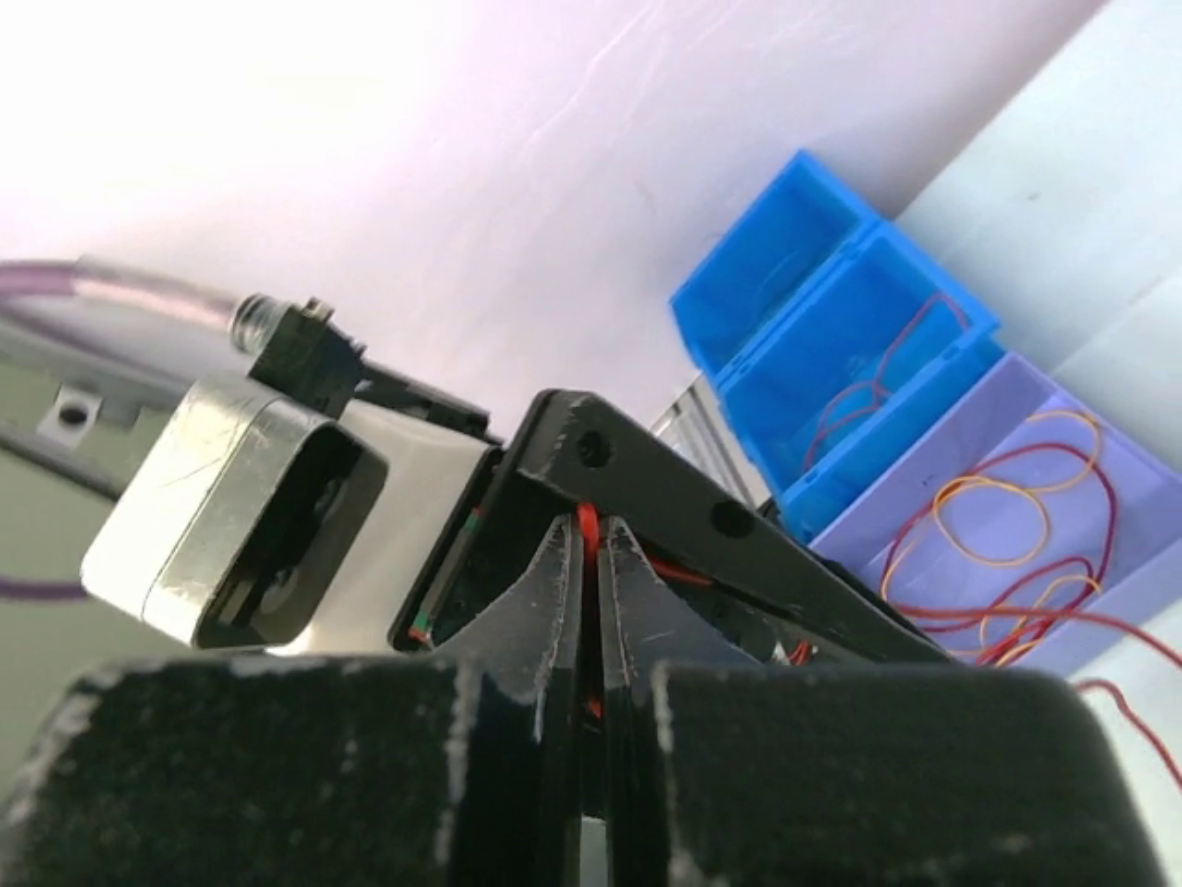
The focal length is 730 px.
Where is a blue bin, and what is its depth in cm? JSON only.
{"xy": [806, 220], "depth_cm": 74.8}
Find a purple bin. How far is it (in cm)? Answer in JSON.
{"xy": [994, 522], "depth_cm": 55.2}
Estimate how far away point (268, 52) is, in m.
0.553
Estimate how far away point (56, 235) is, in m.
0.608
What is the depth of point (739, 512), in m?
0.158
